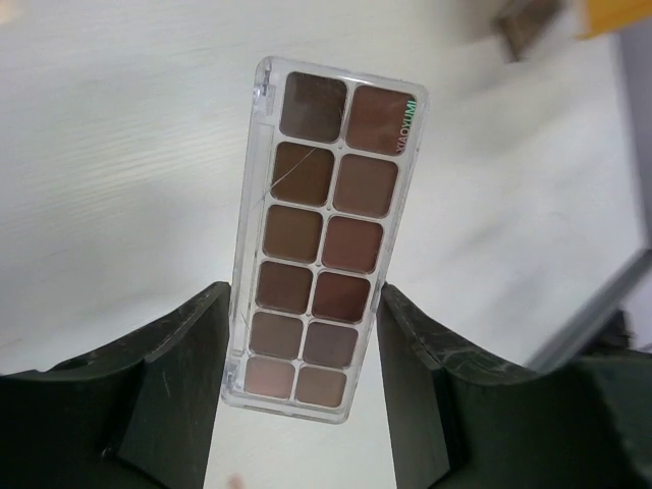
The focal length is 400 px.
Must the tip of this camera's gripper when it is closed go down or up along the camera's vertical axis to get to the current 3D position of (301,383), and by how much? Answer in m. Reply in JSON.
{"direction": "down", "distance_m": 0.033}

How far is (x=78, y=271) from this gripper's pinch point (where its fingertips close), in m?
0.150

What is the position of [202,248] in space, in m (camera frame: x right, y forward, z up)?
(-0.076, 0.262, 0.000)

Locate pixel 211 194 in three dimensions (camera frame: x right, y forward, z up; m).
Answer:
(-0.071, 0.265, 0.036)

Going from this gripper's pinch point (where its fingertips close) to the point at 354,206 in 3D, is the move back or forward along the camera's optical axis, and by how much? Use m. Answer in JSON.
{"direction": "back", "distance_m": 0.022}

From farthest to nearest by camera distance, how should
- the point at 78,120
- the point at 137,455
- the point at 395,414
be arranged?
1. the point at 78,120
2. the point at 395,414
3. the point at 137,455

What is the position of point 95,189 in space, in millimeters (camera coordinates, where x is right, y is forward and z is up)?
(-128, 228, 34)

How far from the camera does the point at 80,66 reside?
22.3 centimetres

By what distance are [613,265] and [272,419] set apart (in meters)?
0.567

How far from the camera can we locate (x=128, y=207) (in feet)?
0.781

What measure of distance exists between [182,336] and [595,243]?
2.046 ft

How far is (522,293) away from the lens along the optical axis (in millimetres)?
461

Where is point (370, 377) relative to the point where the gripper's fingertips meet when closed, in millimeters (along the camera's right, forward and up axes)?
(50, 192, -93)

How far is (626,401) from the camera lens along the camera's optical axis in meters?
0.033

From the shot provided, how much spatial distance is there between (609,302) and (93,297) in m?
0.652

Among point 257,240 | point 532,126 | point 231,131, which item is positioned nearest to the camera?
point 257,240

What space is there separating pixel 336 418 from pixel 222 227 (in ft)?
0.520

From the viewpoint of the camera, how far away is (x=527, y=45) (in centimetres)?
44.5

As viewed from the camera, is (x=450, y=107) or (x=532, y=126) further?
(x=532, y=126)

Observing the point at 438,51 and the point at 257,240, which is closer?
the point at 257,240

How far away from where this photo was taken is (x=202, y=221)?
262 mm

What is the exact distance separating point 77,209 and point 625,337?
694mm

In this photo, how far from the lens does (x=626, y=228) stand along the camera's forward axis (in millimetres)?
608

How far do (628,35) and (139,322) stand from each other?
0.755 metres

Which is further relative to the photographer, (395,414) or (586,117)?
(586,117)

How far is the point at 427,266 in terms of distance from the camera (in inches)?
14.79

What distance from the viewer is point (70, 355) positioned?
223 millimetres
